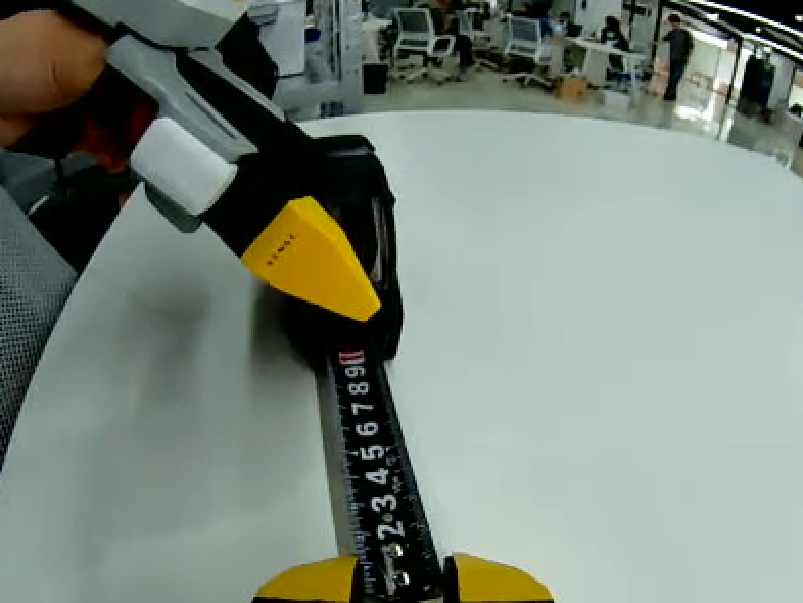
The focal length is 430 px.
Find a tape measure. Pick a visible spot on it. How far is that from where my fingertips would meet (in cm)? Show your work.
Where the fingertips would meet: at (419, 539), depth ≈ 12.5 cm
Tape measure: at (385, 507), depth ≈ 11.9 cm
Forward = object depth − fingertip depth = 11.9 − 12.5 = -0.6 cm
Right of the fingertips ≈ -1.0 cm
Down from the fingertips ≈ -1.4 cm
Total distance = √(forward² + right² + down²) = √((-0.6)² + (-1.0)² + (-1.4)²) = 1.8 cm
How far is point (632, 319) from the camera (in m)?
0.220
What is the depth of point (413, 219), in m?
0.283
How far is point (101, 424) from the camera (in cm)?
16.0
